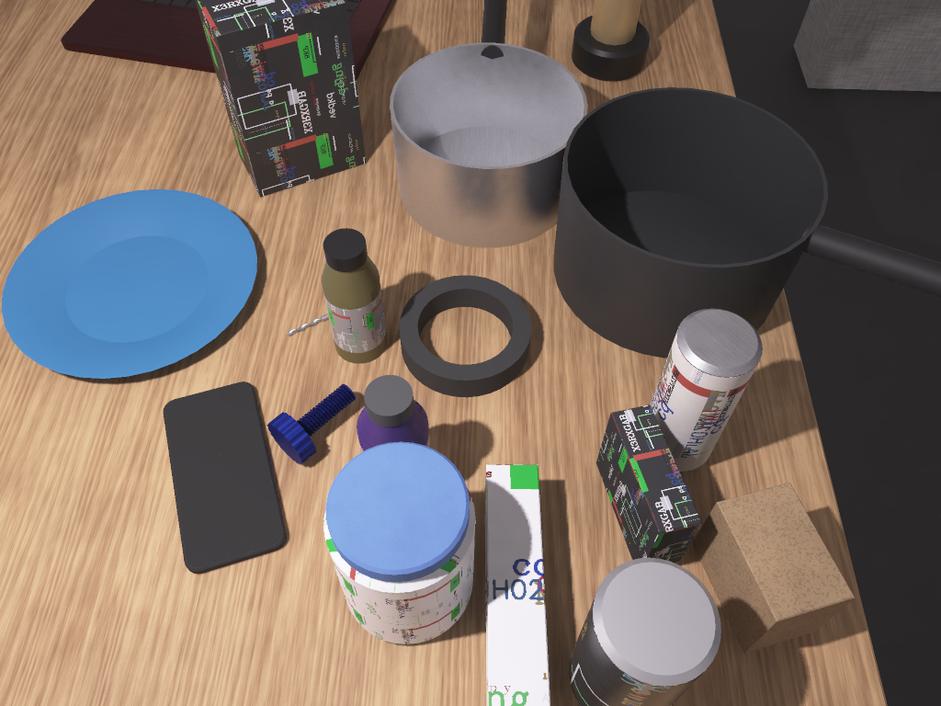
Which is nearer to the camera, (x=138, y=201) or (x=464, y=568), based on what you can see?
(x=464, y=568)

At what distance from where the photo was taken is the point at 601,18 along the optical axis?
2.728 ft

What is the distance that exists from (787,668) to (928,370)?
1.378m

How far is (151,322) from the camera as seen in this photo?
0.671m

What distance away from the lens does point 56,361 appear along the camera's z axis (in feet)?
2.075

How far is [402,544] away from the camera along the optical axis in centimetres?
43.6

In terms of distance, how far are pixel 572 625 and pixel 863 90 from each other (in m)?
2.138

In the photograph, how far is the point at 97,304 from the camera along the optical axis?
681mm

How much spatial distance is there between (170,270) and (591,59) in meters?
0.477

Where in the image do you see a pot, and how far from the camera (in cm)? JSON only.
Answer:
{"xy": [484, 127], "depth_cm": 81.8}

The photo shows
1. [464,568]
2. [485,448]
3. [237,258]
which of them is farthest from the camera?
[237,258]

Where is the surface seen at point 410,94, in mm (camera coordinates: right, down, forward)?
(-55, -236, 741)

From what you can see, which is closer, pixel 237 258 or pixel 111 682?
pixel 111 682

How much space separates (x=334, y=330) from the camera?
62.9cm

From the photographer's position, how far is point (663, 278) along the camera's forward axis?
0.584 m

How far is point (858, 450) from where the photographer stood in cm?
156.2

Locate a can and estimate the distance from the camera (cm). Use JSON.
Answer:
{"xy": [704, 381], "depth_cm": 50.3}

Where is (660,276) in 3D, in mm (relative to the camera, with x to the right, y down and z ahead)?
(136, -55, 583)

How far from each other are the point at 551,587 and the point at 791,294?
142.6 cm
